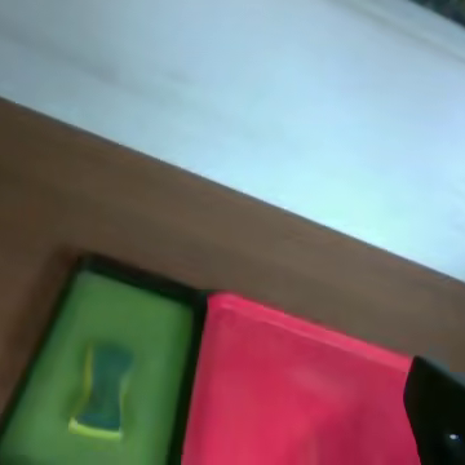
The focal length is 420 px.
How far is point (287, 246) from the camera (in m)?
0.762
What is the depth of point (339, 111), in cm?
66.2
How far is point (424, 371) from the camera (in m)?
0.088
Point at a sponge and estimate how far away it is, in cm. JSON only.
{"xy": [96, 419], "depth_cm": 45.1}
